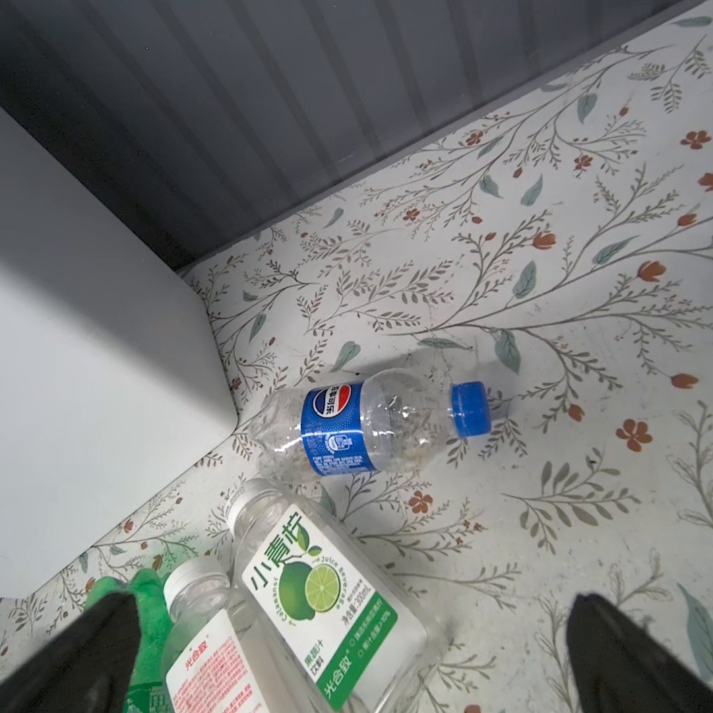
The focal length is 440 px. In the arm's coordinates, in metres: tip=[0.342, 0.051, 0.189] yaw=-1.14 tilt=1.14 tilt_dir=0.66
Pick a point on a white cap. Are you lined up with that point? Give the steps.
White cap: pixel (202, 567)
Spot straight below the gripper: (506, 663)
Gap right in the picture ≈ -0.182 m
Gap up in the picture ≈ 0.056 m
Picture right, in the arm's axes = (cos(yaw), sin(yaw)) = (cos(-1.14), sin(-1.14)) = (0.418, -0.909)
Picture up, in the arm's axes = (-sin(yaw), cos(yaw)) = (0.909, 0.418)
Move = gap right * picture right + gap up * picture up = -0.182 * (0.418, -0.909) + 0.056 * (0.909, 0.418) = (-0.025, 0.189) m
Target = tip + move = (0.342, 0.051) + (-0.025, 0.189) = (0.317, 0.240) m
Distance to move = sqrt((-0.025)^2 + 0.189^2) = 0.191 m
Lined up (within 0.02 m)? 0.191 >= 0.02, so no
